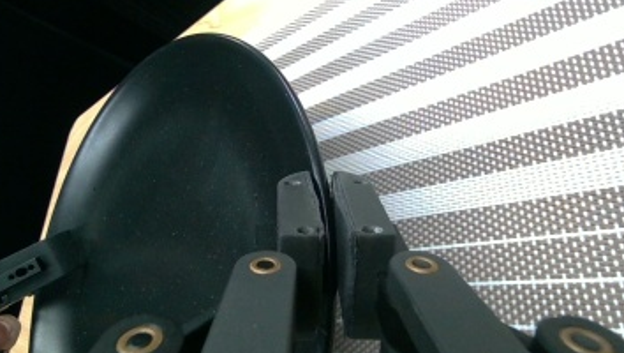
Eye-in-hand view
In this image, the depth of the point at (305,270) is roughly 3.0in.
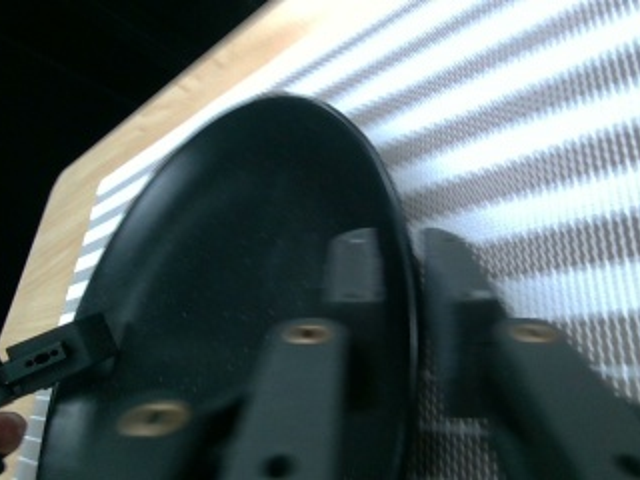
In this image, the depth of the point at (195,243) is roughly 8.6in.
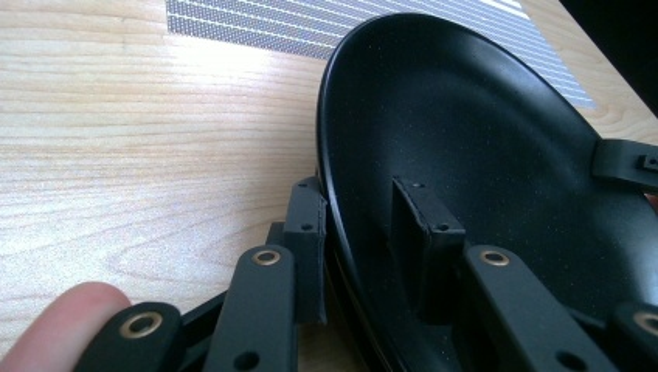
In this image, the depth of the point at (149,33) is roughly 6.2in.
